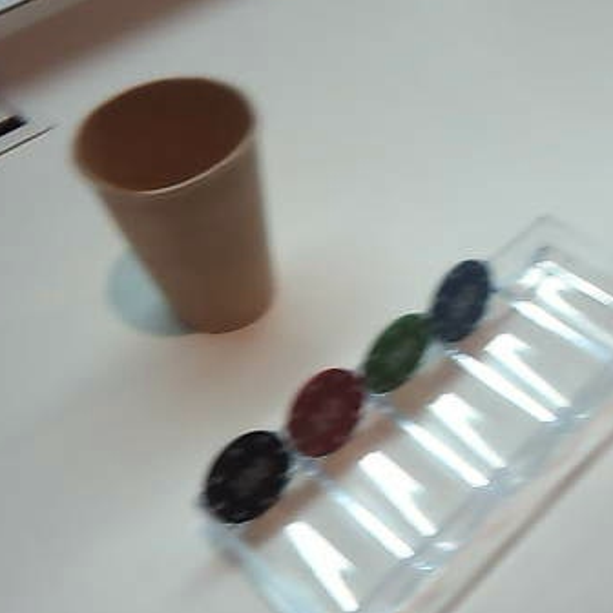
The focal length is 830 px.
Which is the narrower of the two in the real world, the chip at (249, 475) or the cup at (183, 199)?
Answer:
chip
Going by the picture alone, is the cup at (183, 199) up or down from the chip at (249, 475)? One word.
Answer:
up
